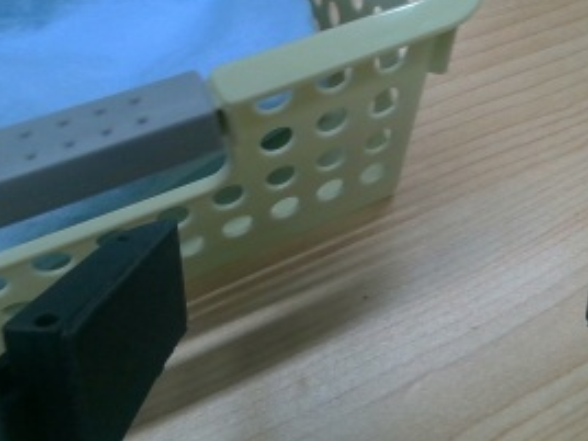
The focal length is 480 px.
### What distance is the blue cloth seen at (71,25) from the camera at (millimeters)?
The depth is 178 mm.

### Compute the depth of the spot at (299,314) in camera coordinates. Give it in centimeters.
15.1 cm.

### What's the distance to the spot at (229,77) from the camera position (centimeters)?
Approximately 8.7 cm.

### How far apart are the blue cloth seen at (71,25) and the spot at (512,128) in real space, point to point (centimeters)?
I'd say 17.2 cm.

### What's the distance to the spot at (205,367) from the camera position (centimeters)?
It's roughly 14.4 cm from the lens.

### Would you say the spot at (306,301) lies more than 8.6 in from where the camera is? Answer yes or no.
no

